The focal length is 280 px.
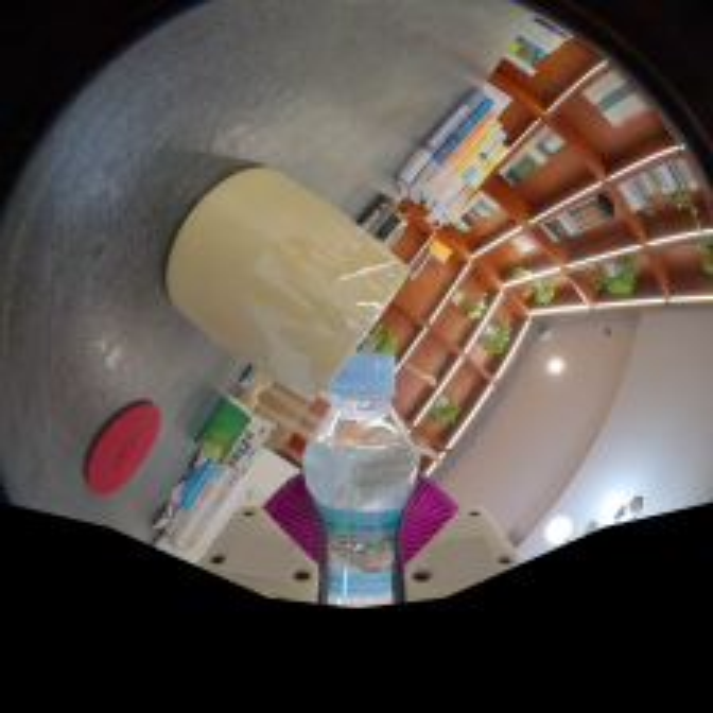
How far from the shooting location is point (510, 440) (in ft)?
6.337

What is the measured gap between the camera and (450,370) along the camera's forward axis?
7.673 feet

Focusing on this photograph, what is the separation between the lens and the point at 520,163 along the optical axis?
3.666 ft

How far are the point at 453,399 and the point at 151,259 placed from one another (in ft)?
8.673

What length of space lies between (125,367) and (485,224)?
8.322 ft

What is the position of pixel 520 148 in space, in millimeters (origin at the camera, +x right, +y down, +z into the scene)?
(822, -1048, 899)

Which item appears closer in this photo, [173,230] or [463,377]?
[173,230]

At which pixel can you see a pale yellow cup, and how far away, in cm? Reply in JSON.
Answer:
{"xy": [272, 272], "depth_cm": 8.7}

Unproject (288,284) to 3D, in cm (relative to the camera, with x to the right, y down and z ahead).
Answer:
(-2.3, -2.3, 8.7)

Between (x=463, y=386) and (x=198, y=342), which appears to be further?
(x=463, y=386)

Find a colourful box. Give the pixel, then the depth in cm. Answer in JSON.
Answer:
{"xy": [218, 456], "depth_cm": 30.8}

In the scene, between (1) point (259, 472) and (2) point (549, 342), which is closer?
(1) point (259, 472)

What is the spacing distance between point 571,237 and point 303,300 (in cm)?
213.9

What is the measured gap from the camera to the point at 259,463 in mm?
1132

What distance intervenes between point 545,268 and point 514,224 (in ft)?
1.401

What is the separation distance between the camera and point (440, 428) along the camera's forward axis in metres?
2.486

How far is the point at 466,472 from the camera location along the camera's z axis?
216.7 cm

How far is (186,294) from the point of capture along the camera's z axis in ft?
0.306

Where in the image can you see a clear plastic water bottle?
[361, 479]

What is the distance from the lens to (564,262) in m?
1.457

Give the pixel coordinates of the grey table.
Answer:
(144, 176)
